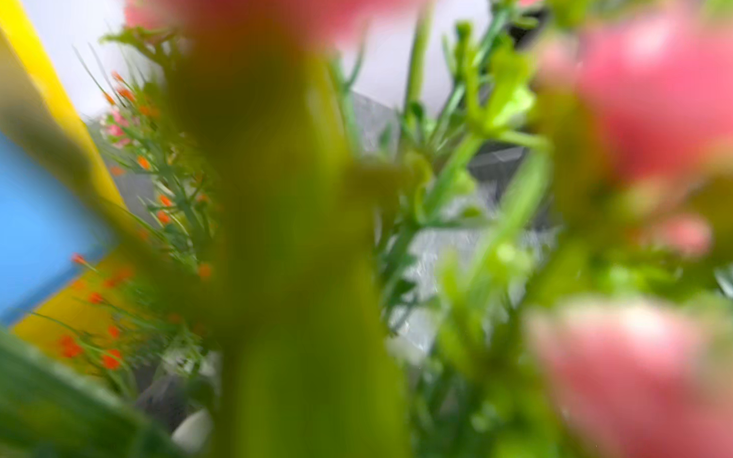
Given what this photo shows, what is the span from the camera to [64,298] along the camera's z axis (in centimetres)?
21.5

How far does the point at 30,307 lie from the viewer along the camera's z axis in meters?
0.201

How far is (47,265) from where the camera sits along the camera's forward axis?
8.30 inches

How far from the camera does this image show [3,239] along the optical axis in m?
0.214

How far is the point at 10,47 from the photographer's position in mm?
133

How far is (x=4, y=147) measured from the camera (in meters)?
0.255

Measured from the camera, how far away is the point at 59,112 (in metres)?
0.162

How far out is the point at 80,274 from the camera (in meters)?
0.220

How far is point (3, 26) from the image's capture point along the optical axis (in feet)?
0.417
